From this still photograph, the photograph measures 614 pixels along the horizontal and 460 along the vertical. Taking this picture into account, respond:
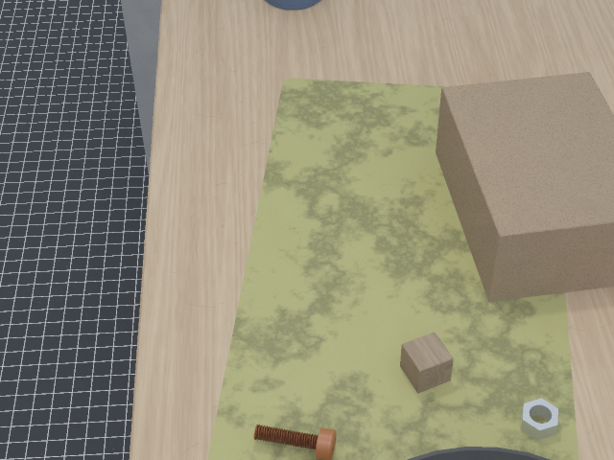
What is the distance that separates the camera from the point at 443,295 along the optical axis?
903mm

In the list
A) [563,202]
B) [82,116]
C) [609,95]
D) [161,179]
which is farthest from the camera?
[82,116]

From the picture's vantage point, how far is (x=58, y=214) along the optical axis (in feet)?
7.226

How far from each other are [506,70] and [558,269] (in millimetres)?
313

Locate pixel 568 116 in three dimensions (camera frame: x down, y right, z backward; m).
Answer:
(-0.100, 0.229, -0.941)

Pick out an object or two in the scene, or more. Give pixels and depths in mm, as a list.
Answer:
- nut (542, 411): 812 mm
- box (531, 182): 882 mm

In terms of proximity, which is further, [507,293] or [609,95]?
[609,95]

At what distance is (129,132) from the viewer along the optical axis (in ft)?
7.812

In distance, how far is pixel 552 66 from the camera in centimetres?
112.5

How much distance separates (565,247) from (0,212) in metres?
1.587

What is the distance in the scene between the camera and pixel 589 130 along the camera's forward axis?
92.7cm

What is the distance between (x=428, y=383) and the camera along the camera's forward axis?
2.720 ft

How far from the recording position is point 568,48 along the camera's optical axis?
114.7 centimetres

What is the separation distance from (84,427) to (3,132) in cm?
83.6

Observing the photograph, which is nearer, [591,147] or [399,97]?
[591,147]

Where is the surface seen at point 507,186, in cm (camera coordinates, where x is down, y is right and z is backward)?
(-3.6, 16.4, -88.0)

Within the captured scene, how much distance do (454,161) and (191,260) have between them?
0.249m

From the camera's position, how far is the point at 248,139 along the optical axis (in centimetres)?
104.9
